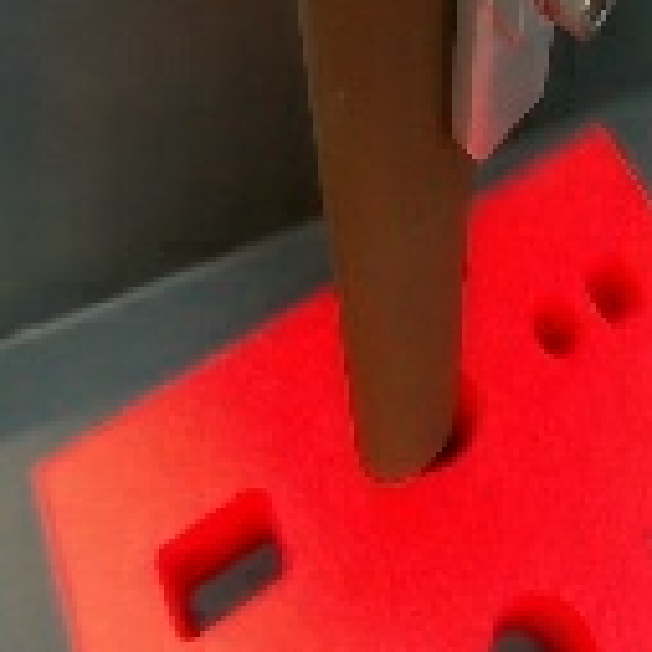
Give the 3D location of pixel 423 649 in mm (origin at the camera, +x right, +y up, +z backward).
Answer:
(30, -73, -250)

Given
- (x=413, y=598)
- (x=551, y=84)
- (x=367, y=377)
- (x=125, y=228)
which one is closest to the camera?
(x=367, y=377)

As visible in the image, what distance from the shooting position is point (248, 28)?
0.295 m

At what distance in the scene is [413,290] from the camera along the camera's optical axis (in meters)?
0.173

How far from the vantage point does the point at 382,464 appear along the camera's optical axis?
0.238m

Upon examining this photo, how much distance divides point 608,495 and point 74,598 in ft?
0.558

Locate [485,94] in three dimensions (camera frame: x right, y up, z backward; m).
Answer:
(0.026, 0.028, -0.128)

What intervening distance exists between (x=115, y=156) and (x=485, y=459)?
161mm

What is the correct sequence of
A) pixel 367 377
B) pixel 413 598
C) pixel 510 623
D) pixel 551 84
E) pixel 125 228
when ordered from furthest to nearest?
pixel 551 84 > pixel 125 228 > pixel 510 623 > pixel 413 598 > pixel 367 377

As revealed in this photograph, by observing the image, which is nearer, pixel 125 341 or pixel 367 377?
pixel 367 377

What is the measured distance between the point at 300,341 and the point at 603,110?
186 millimetres

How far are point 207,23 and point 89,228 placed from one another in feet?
0.266

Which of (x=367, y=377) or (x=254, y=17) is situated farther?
(x=254, y=17)

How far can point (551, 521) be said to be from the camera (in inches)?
10.26

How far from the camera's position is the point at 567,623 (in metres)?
0.261

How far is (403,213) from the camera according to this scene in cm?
15.4

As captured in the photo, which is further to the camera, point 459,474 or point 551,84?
point 551,84

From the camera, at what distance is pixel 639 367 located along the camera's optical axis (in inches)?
10.89

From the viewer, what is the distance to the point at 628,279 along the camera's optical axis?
291 millimetres

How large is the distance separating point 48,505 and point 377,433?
114mm

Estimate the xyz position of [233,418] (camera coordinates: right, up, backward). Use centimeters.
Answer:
(-3.0, -2.3, -27.6)

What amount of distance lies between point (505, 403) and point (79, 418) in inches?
6.62

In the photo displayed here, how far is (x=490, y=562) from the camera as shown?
0.257 meters
